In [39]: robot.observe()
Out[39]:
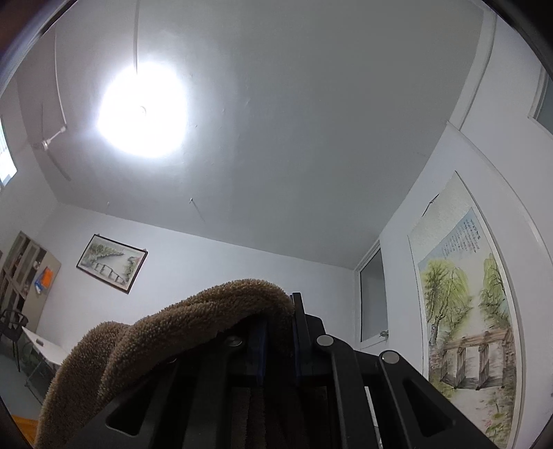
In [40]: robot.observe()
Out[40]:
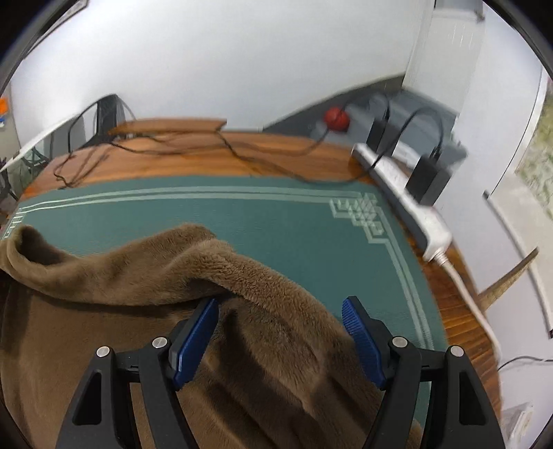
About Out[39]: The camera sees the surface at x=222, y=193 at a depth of 2.02 metres.
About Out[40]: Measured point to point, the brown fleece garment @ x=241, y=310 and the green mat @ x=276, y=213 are 0.14 metres apart.
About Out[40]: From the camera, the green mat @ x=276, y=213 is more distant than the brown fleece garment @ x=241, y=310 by 0.12 metres.
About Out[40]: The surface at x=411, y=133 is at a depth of 0.97 metres.
